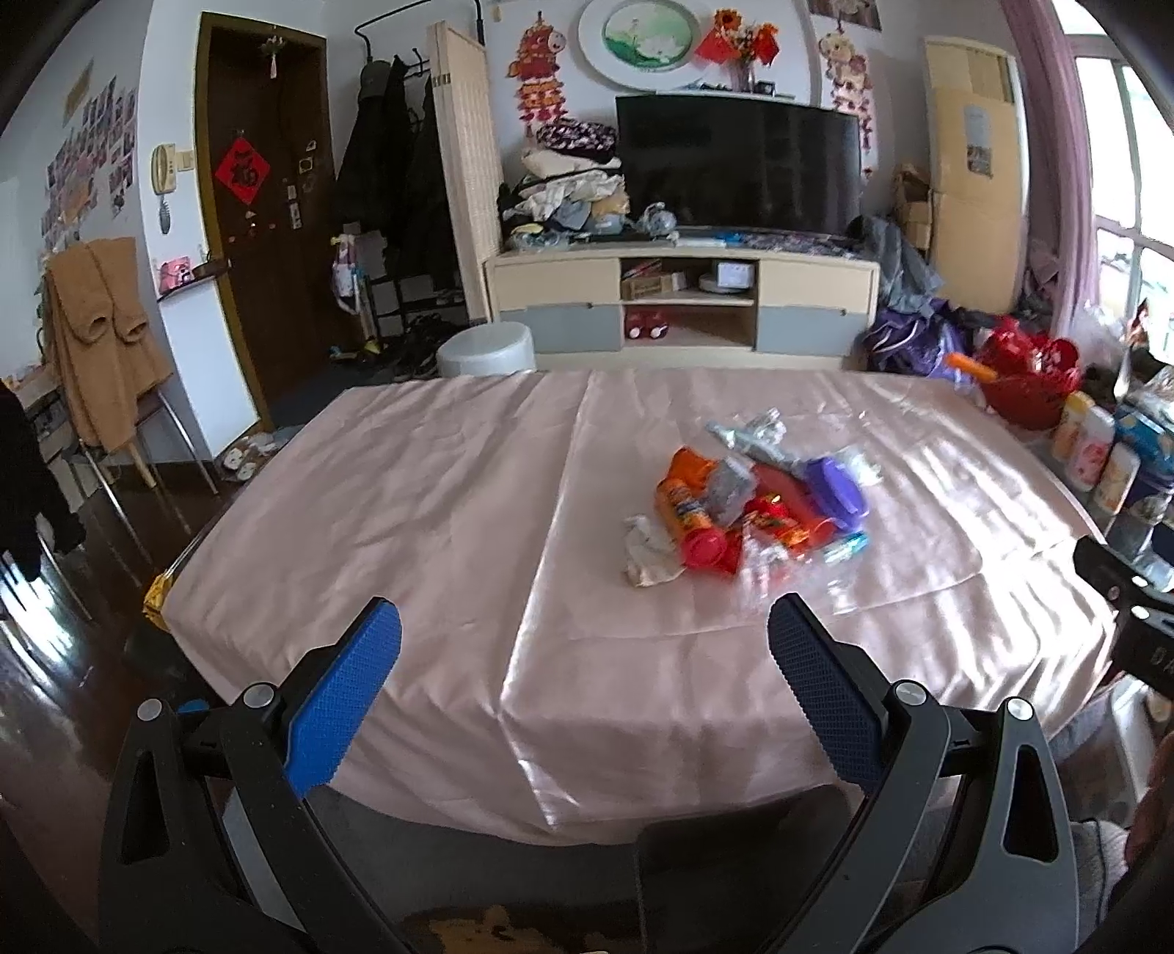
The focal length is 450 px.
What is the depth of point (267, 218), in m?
1.518
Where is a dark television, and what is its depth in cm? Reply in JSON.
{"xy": [738, 173], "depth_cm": 150.0}
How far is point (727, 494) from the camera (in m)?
0.335
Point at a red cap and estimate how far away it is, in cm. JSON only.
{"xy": [704, 550], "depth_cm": 30.1}
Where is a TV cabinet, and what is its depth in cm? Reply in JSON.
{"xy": [683, 305], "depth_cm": 166.3}
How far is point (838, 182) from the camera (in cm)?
144.0
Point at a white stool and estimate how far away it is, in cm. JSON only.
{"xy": [485, 353], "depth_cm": 127.4}
